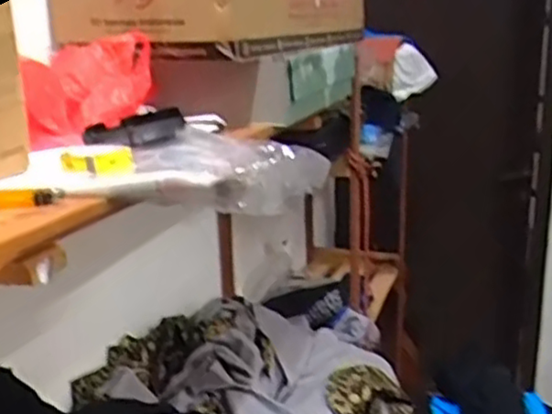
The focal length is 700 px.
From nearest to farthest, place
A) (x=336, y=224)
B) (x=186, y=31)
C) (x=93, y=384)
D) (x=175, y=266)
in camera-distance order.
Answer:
(x=186, y=31) → (x=93, y=384) → (x=175, y=266) → (x=336, y=224)

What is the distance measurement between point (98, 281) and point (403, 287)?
129.3cm

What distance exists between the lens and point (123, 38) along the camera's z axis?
0.919 metres

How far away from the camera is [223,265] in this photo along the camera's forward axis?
65.20 inches

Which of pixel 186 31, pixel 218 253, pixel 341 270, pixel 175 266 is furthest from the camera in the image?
pixel 341 270

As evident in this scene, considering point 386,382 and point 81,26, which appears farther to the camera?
point 386,382

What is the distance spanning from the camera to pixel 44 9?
976 mm

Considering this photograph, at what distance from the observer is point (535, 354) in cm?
262.5

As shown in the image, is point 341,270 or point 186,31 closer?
point 186,31

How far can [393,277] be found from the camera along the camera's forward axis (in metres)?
2.155

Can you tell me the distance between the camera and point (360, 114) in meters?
1.486

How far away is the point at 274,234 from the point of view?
1883mm

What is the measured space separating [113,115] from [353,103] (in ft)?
2.276

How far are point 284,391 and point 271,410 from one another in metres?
0.112

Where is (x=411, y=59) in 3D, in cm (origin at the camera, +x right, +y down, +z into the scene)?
(37.8, -41.0, 194.3)

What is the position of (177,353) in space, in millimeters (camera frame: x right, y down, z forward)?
(-172, 255, 1222)

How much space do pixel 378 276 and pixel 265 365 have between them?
3.176 feet

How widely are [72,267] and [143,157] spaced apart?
508mm

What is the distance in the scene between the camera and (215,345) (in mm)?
1167

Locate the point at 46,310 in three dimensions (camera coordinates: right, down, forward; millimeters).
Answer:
(-345, 155, 1058)

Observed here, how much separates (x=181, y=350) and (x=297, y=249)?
103.9cm

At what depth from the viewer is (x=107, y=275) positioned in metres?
1.201

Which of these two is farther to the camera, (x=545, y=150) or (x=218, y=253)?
(x=545, y=150)
